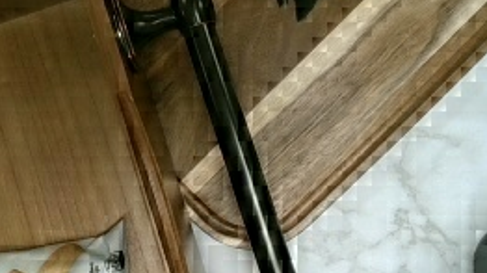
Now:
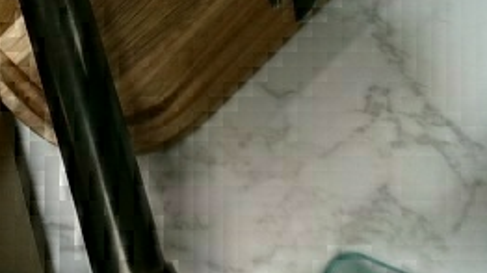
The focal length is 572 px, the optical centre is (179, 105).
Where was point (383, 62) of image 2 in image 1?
[404, 195]
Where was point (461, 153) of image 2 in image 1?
[446, 248]
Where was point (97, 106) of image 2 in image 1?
[278, 245]
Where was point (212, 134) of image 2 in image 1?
[307, 233]
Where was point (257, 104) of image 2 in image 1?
[333, 217]
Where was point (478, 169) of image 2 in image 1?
[455, 257]
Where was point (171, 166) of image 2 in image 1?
hidden
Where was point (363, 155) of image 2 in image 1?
[393, 247]
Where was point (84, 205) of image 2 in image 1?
out of view
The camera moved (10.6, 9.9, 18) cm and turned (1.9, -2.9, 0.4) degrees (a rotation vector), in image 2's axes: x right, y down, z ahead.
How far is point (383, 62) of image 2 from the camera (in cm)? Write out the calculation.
In image 1: (404, 195)
Lens distortion: small
Corrected for the turn = (404, 195) rotated by (-1.9, 2.9, -0.4) degrees = (440, 215)
Disparity in y = 215 - 62 = 153 px
Pixels from centre = 215 - 105 = 110 px
Depth = (focal length * move down - pixels from centre * move ahead) / disparity = (572 * 9.9 - 110 * 18) / 153 = (5662.8 - 1980) / 153 = 3682.8 / 153 = 24.1 cm
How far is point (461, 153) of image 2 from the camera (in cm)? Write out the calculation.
In image 1: (446, 248)
Lens distortion: small
Corrected for the turn = (446, 248) rotated by (-1.9, 2.9, -0.4) degrees = (486, 270)
Disparity in y = 270 - 153 = 117 px
Pixels from centre = 270 - 105 = 165 px
Depth = (focal length * move down - pixels from centre * move ahead) / disparity = (572 * 9.9 - 165 * 18) / 117 = (5662.8 - 2970) / 117 = 2692.8 / 117 = 23.0 cm
